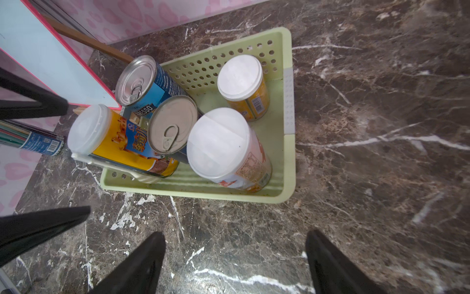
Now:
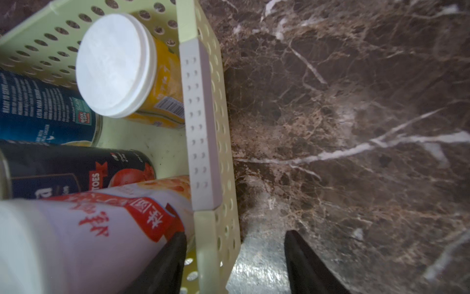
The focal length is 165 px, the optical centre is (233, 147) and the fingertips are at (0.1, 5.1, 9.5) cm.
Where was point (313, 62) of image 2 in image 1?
[343, 92]
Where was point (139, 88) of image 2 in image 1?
[253, 87]
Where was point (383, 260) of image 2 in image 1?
[385, 209]
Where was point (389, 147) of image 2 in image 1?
[389, 141]
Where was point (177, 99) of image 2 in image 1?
[261, 100]
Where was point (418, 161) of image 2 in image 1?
[408, 150]
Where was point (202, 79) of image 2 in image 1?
[293, 83]
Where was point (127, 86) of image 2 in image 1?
[248, 85]
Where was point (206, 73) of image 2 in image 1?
[293, 82]
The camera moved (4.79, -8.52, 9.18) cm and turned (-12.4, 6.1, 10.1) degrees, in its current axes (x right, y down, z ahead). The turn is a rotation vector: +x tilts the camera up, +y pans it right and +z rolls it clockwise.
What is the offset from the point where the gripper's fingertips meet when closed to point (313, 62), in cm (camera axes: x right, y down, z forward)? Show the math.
Match in image 1: (343, 92)
Lens distortion: small
Corrected for the turn = (343, 92) rotated by (12.4, -6.1, -10.1) degrees = (315, 35)
Parallax in y = 35 − 62 = -27 px
Pixels from centre = 35 − 147 = -112 px
Depth = (focal length × move down − pixels from centre × move ahead) / parallax = (165 × (-8.52) − (-112) × 9.18) / (-27) = (-1405.8 − (-1028.16)) / (-27) = -377.64 / (-27) = 14.0 cm
Right of the camera ≈ 6.9 cm
Down from the camera ≈ -6.8 cm
Offset = (right, down, depth) − fingertips = (6.9, -6.8, 14.0) − (0.1, 5.1, 9.5) = (6.8, -11.9, 4.5) cm
Would closing now pinch that exact spot? no
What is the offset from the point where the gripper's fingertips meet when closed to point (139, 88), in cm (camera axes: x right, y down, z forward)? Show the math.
Match in image 1: (253, 87)
Lens distortion: small
Corrected for the turn = (253, 87) rotated by (12.4, -6.1, -10.1) degrees = (221, 41)
Parallax in x = 221 − 139 = 82 px
Pixels from centre = 221 − 233 = -12 px
Depth = (focal length × move right − pixels from centre × move ahead) / parallax = (165 × 4.79 − (-12) × 9.18) / 82 = (790.35 − (-110.16)) / 82 = 900.51 / 82 = 11.0 cm
Right of the camera ≈ -6.3 cm
Down from the camera ≈ -3.6 cm
Offset = (right, down, depth) − fingertips = (-6.3, -3.6, 11.0) − (0.1, 5.1, 9.5) = (-6.4, -8.7, 1.5) cm
Would closing now pinch that exact spot? no
